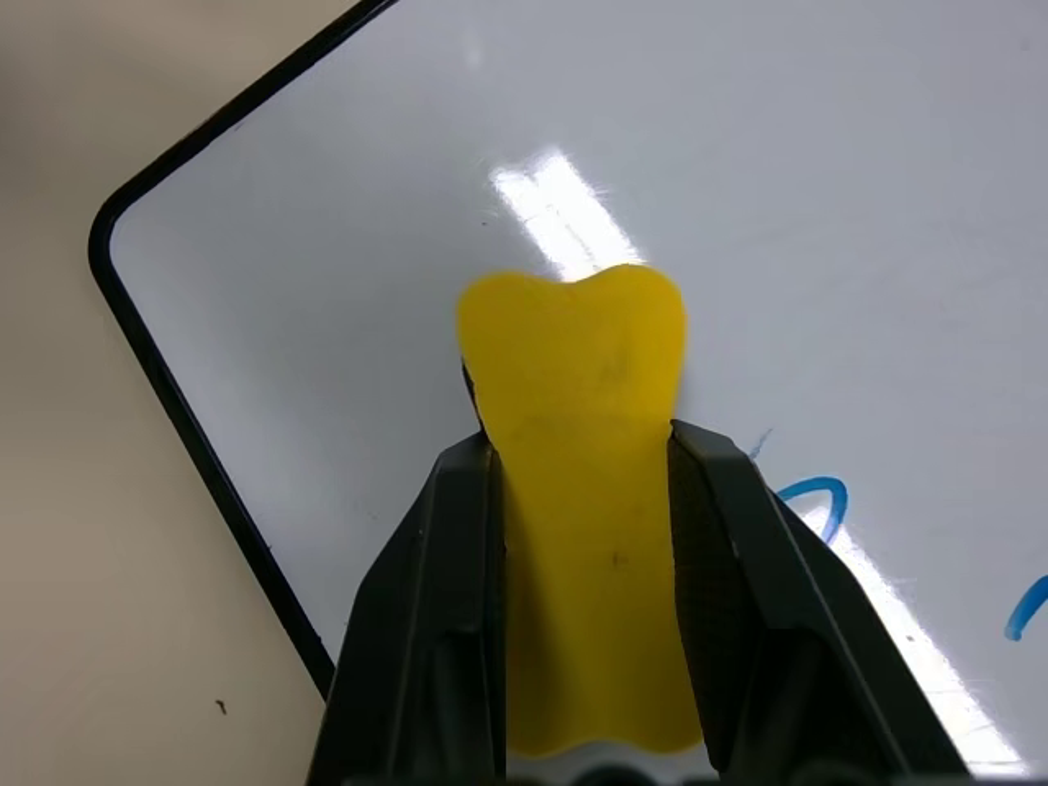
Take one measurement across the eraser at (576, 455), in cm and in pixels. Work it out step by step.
True size ≈ 6.6 cm
Endpoints: (569, 283), (588, 742)
Size in pixels = √((588 − 569)² + (742 − 283)²) = 459 px
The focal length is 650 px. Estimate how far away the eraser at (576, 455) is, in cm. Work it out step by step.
Distance from the camera = focal length × true size / size in pixels = 650 × 6.6 / 459 = 9.3 cm
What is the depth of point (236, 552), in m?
0.12
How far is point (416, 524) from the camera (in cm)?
7.4
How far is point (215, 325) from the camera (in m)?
0.13
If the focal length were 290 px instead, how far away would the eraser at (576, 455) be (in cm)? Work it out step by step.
Distance from the camera = focal length × true size / size in pixels = 290 × 6.6 / 459 = 4.2 cm
